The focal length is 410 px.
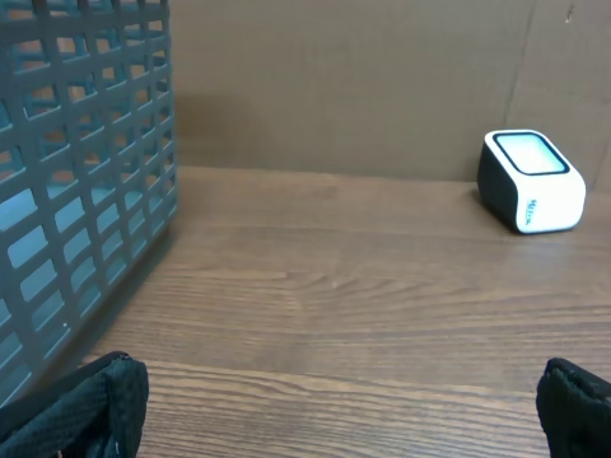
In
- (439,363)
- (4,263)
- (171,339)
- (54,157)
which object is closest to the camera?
(4,263)

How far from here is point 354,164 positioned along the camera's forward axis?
629 millimetres

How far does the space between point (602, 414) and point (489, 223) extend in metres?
0.46

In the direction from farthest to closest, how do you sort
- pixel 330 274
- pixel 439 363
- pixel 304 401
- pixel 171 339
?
pixel 330 274 → pixel 171 339 → pixel 439 363 → pixel 304 401

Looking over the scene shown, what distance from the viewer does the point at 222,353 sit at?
0.32m

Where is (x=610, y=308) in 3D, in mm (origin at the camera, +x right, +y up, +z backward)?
(277, -72, -352)

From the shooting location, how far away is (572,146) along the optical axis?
0.55m

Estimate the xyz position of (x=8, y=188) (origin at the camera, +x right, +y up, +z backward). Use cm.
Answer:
(-14.7, 2.0, -21.5)

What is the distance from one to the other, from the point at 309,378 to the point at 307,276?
123 millimetres

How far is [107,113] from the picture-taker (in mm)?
291

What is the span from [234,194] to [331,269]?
21.6 cm

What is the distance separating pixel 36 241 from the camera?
0.24 meters

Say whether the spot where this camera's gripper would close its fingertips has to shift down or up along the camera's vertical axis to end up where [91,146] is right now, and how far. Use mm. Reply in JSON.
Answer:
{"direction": "up", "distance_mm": 87}

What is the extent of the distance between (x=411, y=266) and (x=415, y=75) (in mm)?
281

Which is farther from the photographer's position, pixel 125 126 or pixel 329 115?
pixel 329 115

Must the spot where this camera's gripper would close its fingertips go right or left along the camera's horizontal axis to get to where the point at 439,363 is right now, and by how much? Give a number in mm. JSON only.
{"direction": "right", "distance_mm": 96}

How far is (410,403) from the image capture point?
27.8 centimetres

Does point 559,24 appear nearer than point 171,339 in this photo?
No

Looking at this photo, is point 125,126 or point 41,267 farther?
point 125,126

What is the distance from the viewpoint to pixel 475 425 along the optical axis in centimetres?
26.2

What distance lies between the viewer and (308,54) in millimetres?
563

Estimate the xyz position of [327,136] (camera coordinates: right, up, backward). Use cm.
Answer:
(3.4, 13.7, -61.5)

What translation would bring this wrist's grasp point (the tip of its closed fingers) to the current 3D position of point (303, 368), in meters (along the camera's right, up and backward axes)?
(-0.008, -0.070, -0.214)

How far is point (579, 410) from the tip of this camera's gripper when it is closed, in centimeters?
5.0

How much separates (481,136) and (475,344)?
1.154ft

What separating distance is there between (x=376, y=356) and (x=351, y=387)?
0.04m

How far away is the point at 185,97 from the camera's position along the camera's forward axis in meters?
0.63
